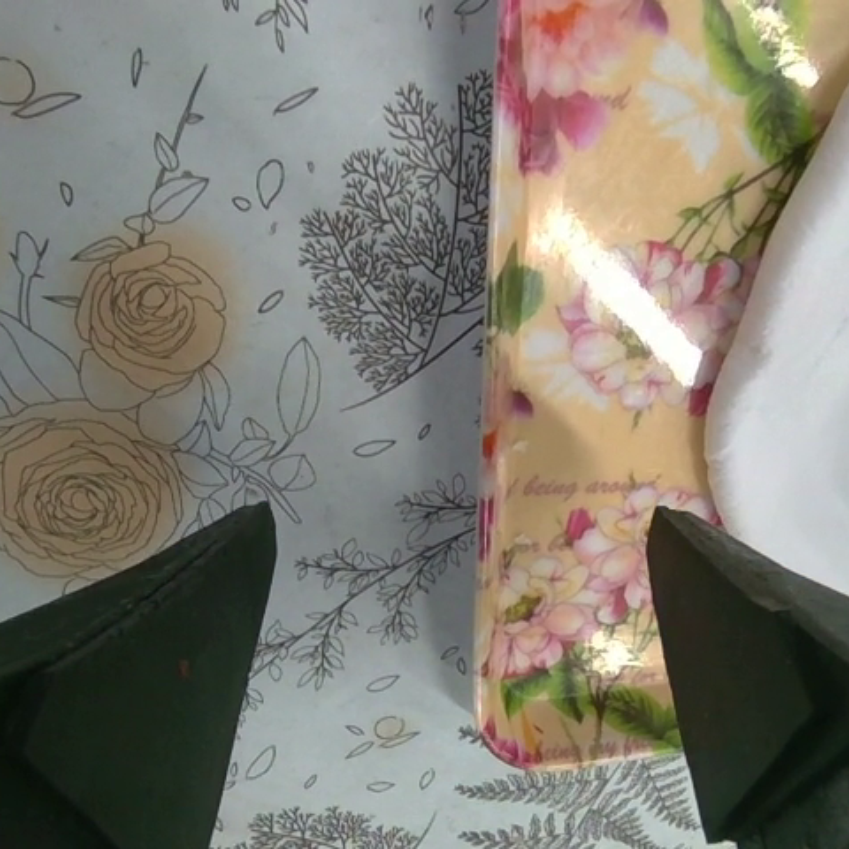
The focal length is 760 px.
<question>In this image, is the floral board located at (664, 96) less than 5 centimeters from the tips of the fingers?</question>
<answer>no</answer>
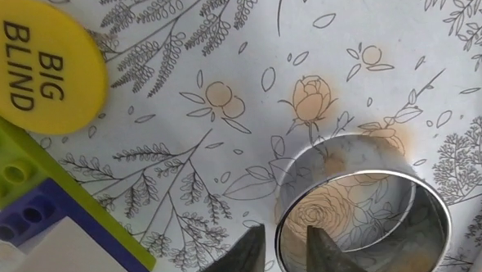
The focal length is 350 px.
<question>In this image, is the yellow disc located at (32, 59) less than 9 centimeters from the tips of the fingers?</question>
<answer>no</answer>
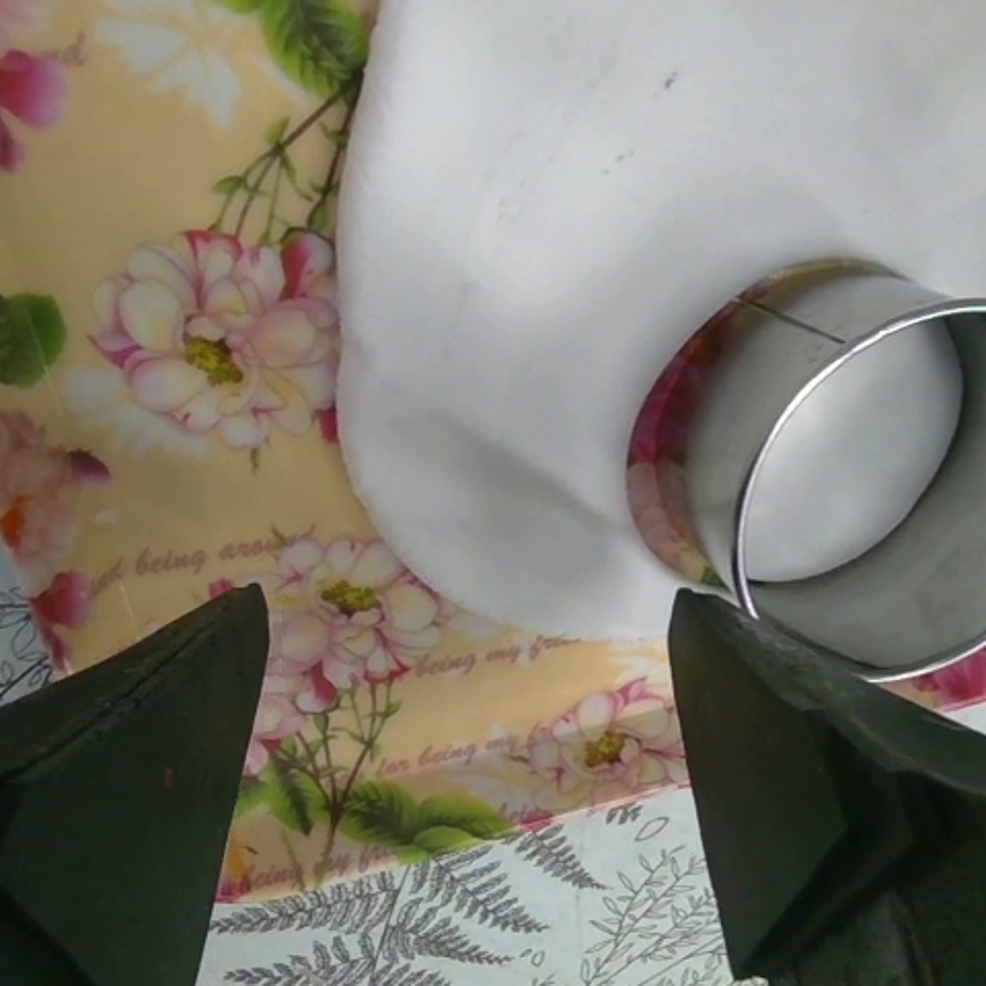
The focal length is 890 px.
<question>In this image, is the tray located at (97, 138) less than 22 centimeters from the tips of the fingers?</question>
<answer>yes</answer>
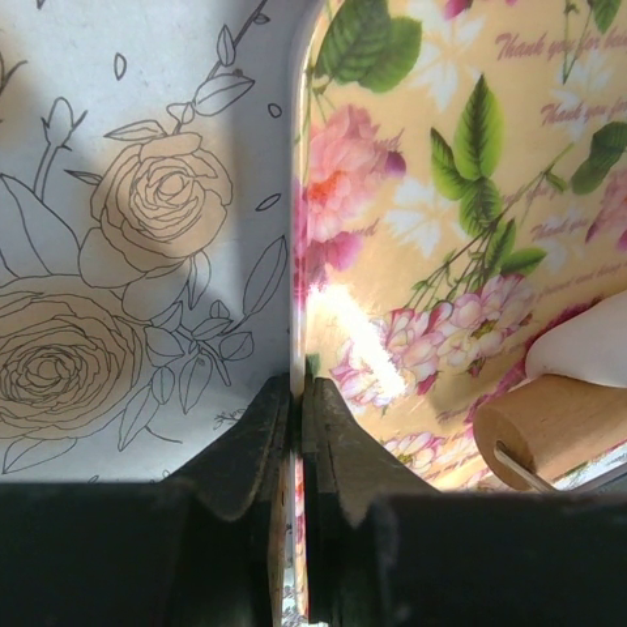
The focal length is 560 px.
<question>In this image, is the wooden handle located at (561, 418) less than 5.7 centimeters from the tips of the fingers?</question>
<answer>no</answer>
